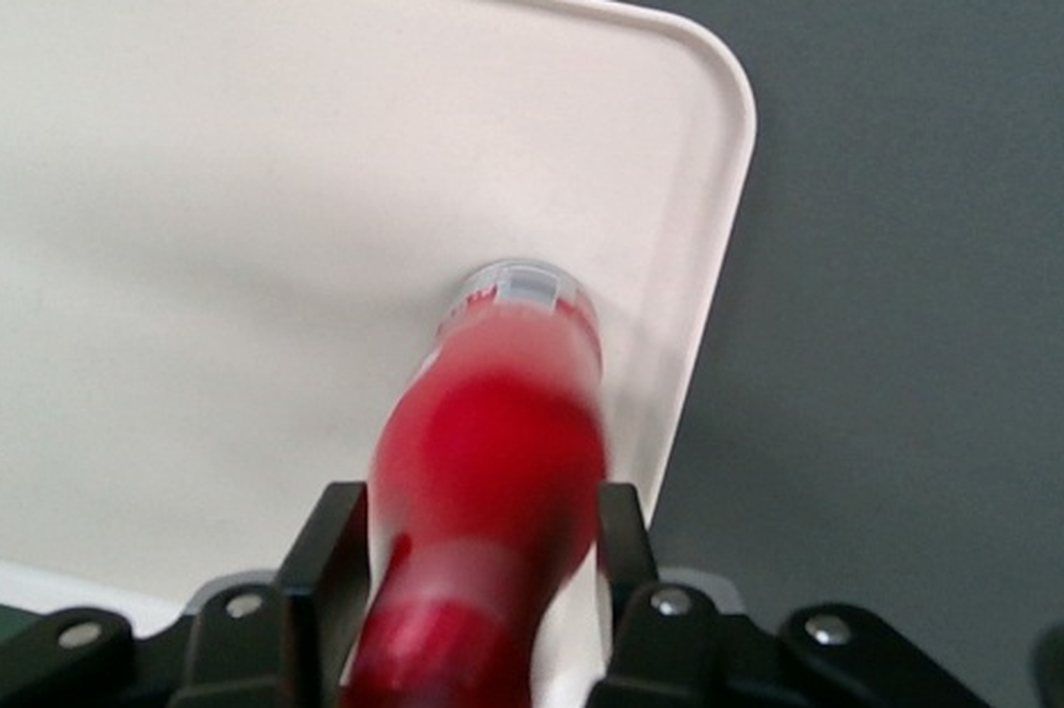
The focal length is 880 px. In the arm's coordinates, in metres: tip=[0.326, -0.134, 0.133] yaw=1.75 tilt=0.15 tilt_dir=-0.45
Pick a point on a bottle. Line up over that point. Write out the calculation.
Bottle: at (491, 454)
Where the gripper would land: (530, 291)
Gap right in the picture ≈ 0.006 m (measured in the arm's xy plane; from this camera angle, the point appears left of the landing spot)
Gap up in the picture ≈ 0.017 m (measured in the arm's xy plane; from this camera angle, the point appears below the landing spot)
Picture right, in the arm's axes = (cos(yaw), sin(yaw)) = (cos(1.75), sin(1.75)) = (-0.178, 0.984)
Picture up, in the arm's axes = (-sin(yaw), cos(yaw)) = (-0.984, -0.178)
Move = gap right × picture right + gap up × picture up = 0.006 × (-0.178, 0.984) + 0.017 × (-0.984, -0.178) = (-0.018, 0.003) m
New position = tip + move = (0.326, -0.134) + (-0.018, 0.003) = (0.308, -0.131) m
Length of the move = √((-0.018)² + 0.003²) = 0.018 m
Lined up already (within 0.02 m)? 0.018 < 0.02, so yes
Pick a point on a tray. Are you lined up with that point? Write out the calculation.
Tray: at (128, 205)
Where the gripper would land: (530, 291)
Gap right in the picture ≈ -0.131 m
Gap up in the picture ≈ 0.029 m
Picture right, in the arm's axes = (cos(yaw), sin(yaw)) = (cos(1.75), sin(1.75)) = (-0.178, 0.984)
Picture up, in the arm's axes = (-sin(yaw), cos(yaw)) = (-0.984, -0.178)
Move = gap right × picture right + gap up × picture up = -0.131 × (-0.178, 0.984) + 0.029 × (-0.984, -0.178) = (-0.005, -0.134) m
New position = tip + move = (0.326, -0.134) + (-0.005, -0.134) = (0.321, -0.268) m
Length of the move = √((-0.005)² + (-0.134)²) = 0.134 m
Lined up (within 0.02 m)? 0.134 ≥ 0.02, so no
